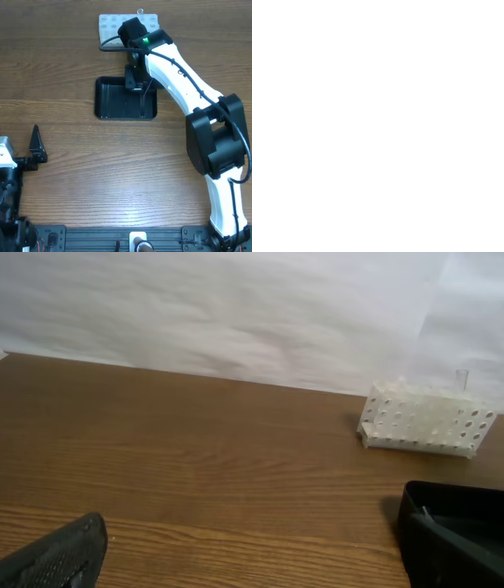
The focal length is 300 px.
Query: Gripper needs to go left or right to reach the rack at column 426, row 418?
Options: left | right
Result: right
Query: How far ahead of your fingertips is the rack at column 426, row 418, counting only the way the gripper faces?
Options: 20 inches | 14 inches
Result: 14 inches
